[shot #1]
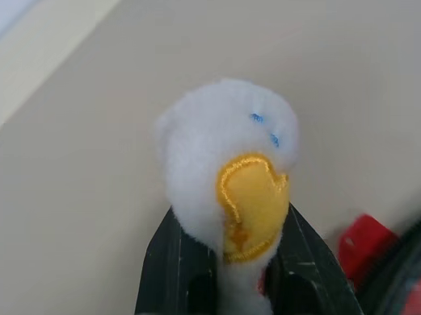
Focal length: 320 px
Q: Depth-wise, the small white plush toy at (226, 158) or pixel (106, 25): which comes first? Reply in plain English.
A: Of the small white plush toy at (226, 158) and pixel (106, 25), the lower depth value goes to the small white plush toy at (226, 158).
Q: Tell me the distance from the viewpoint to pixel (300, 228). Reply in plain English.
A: The camera sees pixel (300, 228) at a depth of 0.074 m.
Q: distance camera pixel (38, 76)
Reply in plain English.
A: Seen from the camera, pixel (38, 76) lies at a depth of 0.356 m.
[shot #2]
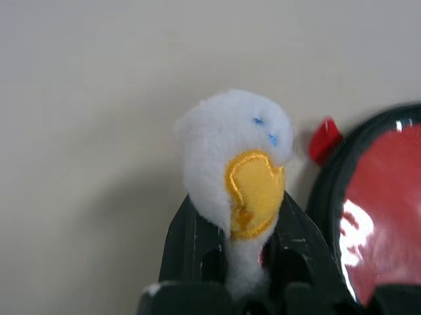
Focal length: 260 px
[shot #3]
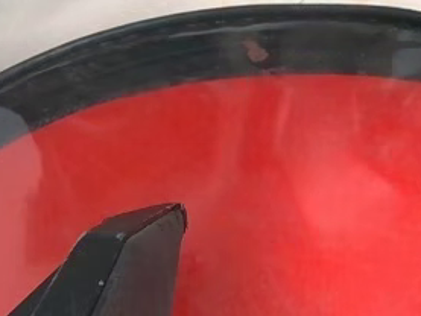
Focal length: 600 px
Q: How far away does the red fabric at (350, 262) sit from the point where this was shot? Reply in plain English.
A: The photo places the red fabric at (350, 262) at a depth of 0.103 m.
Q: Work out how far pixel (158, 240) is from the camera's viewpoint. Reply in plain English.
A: From where the picture was taken, pixel (158, 240) is about 0.093 m away.
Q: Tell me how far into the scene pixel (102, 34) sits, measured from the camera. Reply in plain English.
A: In camera coordinates, pixel (102, 34) has a depth of 0.149 m.
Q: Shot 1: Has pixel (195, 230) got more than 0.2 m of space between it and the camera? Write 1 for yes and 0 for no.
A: 0
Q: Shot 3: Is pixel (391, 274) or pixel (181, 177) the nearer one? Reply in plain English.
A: Of pixel (391, 274) and pixel (181, 177), the one in front from the camera's view is pixel (391, 274).
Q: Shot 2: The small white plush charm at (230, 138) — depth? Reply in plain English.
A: The small white plush charm at (230, 138) is at a depth of 0.066 m.
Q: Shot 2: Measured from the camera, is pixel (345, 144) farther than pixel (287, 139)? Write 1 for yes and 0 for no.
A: 1
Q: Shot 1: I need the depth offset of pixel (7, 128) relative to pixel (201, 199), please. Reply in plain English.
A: The range offset of pixel (7, 128) beyond pixel (201, 199) is 0.260 m.
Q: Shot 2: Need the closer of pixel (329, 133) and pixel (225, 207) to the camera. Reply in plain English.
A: From the camera's viewpoint, the closer of pixel (329, 133) and pixel (225, 207) is pixel (225, 207).
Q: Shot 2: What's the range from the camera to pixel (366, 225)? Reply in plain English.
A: Pixel (366, 225) sits 0.129 m from the camera.
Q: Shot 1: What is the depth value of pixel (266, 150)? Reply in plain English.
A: Pixel (266, 150) has a depth from the camera of 0.067 m.
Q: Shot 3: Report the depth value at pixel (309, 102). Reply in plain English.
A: The camera is separated from pixel (309, 102) by 0.127 m.
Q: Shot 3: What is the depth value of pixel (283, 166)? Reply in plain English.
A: In camera coordinates, pixel (283, 166) has a depth of 0.119 m.
